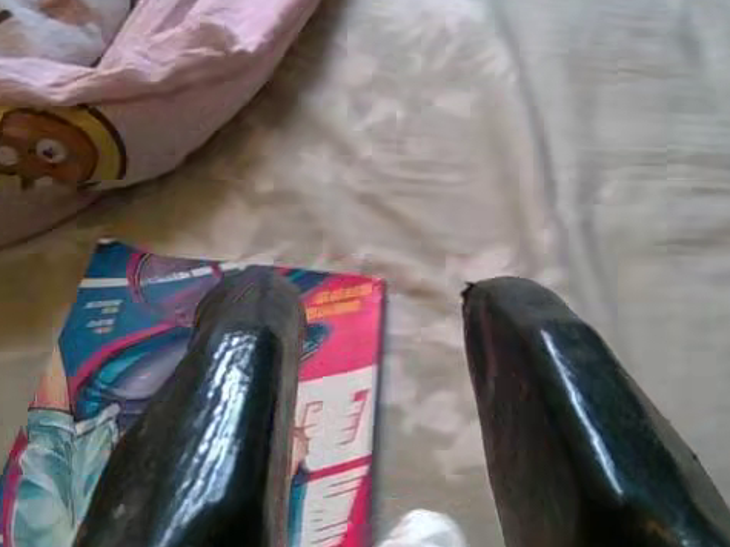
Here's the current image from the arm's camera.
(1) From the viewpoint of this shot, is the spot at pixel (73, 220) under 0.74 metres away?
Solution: yes
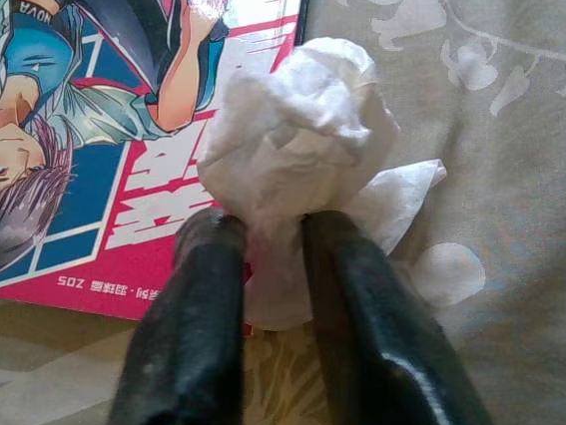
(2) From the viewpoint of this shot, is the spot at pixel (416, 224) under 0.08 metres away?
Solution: no
